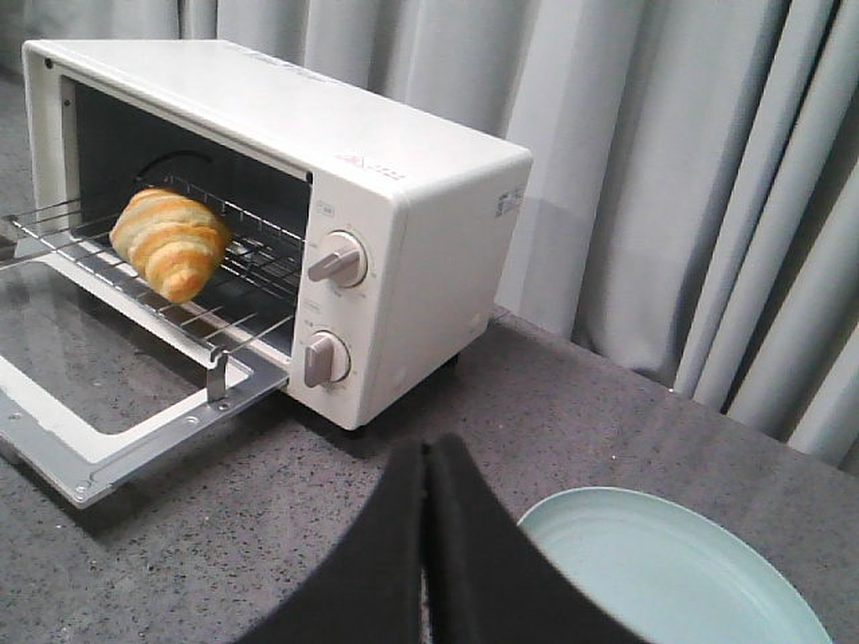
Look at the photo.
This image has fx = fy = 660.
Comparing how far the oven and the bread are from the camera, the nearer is the oven.
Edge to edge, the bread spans 83 mm.
